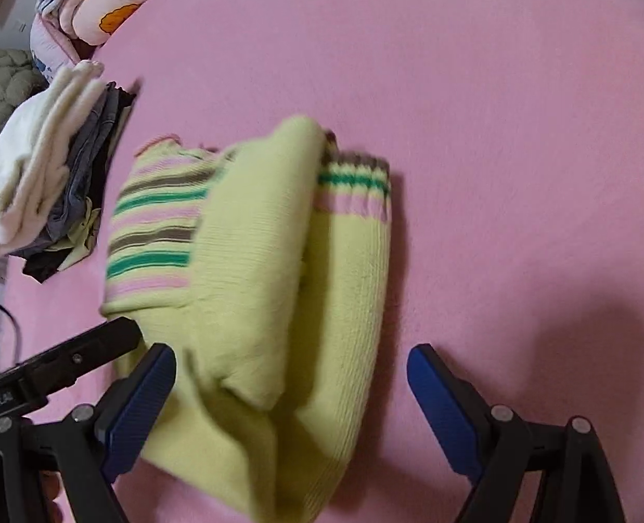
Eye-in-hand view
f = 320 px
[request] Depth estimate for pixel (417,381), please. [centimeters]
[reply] That's 10.4 cm.
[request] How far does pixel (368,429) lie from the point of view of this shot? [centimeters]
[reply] 12.9 cm, roughly.
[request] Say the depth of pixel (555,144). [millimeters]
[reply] Depth: 119 mm.
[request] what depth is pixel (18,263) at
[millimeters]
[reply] Roughly 591 mm.
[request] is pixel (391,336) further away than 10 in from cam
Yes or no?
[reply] No.
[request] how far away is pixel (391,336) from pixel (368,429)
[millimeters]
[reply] 44 mm
